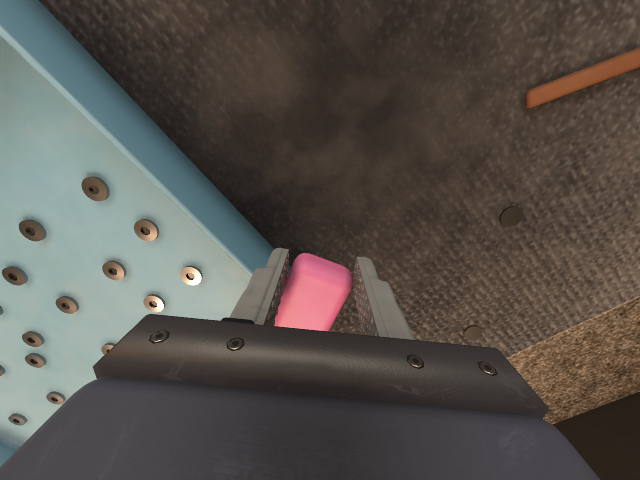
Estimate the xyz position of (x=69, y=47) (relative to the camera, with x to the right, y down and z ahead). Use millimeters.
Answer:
(-193, -148, 184)

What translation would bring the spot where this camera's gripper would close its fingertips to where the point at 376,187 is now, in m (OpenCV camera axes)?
(0.057, -0.071, 0.081)

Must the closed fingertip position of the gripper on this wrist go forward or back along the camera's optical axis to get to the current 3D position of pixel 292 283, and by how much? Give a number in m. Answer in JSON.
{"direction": "back", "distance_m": 0.018}

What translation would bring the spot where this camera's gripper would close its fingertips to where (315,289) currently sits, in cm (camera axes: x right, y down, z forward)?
(-0.4, 1.3, -1.9)

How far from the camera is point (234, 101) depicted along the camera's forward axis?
0.713 feet

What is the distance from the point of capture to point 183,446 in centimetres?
4.3

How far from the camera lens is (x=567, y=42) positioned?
0.648 ft

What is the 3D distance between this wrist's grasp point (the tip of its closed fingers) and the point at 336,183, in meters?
0.111

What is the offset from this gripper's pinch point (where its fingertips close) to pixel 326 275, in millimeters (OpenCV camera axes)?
(3, 4, -20)

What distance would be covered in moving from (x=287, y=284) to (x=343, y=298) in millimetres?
36

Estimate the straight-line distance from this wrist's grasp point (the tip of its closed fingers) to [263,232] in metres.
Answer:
0.123

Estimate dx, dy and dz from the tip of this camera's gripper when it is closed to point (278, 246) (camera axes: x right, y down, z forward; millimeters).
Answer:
(-48, -10, 108)

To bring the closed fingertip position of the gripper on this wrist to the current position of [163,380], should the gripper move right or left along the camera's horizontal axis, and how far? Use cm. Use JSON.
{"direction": "left", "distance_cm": 3.8}

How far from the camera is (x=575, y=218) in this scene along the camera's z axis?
253 millimetres

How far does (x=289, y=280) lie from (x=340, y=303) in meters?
0.035

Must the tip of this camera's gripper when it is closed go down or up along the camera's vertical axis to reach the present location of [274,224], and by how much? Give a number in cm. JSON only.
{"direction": "up", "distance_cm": 3.4}

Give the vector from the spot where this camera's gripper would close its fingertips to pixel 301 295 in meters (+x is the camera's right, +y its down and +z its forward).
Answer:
(-0.012, 0.017, -0.017)

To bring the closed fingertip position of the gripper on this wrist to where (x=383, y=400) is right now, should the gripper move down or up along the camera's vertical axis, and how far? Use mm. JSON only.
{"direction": "down", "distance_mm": 22}

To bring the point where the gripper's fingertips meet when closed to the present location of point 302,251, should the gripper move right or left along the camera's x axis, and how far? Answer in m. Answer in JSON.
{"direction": "left", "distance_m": 0.021}

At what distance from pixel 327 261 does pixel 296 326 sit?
4.7 cm
